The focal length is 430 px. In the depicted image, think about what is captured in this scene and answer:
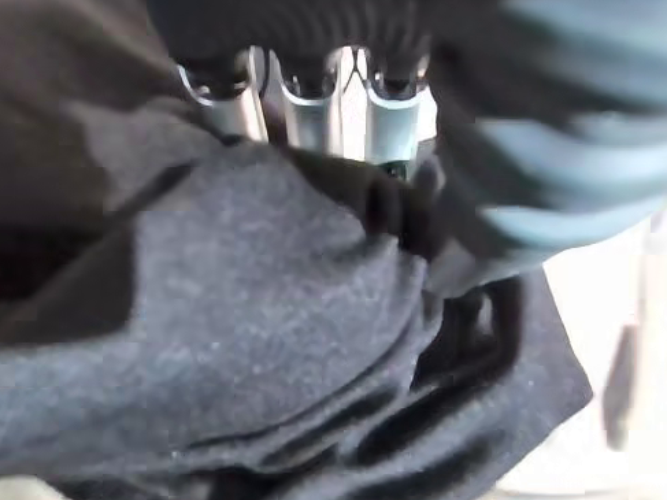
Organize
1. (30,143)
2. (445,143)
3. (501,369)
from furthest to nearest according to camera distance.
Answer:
(30,143) > (501,369) > (445,143)

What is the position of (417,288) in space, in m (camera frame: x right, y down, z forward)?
(0.019, 0.009, 0.094)

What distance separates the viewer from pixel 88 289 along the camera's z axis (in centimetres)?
8.2

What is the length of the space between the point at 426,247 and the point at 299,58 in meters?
0.047

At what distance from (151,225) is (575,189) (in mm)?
73

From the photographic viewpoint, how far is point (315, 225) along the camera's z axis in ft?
0.300

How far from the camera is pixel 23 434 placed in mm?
73

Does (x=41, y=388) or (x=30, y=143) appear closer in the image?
(x=41, y=388)

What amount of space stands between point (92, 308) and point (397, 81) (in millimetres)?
83

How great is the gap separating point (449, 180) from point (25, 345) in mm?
80

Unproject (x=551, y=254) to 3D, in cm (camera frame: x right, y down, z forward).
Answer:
(3.9, 0.1, 7.7)

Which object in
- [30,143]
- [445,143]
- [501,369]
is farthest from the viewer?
[30,143]

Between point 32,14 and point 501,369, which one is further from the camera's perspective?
point 32,14

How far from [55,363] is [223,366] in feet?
0.094

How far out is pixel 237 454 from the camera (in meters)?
0.084

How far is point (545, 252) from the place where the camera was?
0.076 meters

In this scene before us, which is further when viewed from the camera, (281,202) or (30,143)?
(30,143)

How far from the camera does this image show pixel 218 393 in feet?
0.267

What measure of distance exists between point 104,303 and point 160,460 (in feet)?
0.110

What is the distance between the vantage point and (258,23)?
0.252ft

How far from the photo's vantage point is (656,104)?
52mm

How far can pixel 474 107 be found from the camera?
64mm

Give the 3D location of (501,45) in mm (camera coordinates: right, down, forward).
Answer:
(20, -24, 54)
